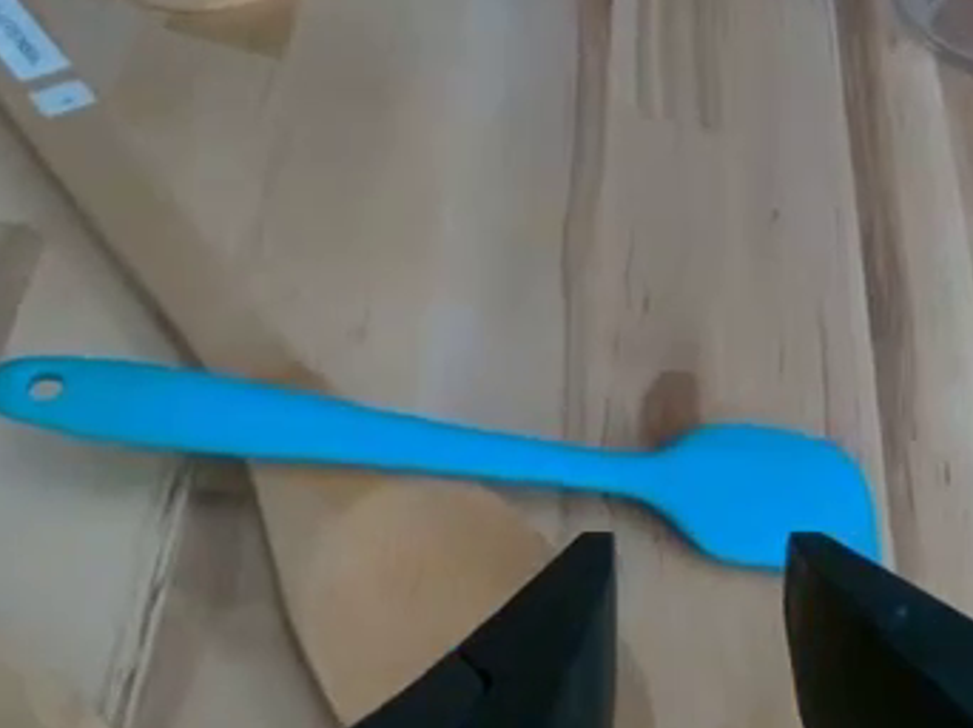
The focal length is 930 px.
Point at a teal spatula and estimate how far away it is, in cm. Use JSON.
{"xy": [439, 442], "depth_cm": 20.6}
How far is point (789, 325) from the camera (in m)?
0.274
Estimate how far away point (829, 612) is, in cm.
8.7
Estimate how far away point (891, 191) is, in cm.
31.6
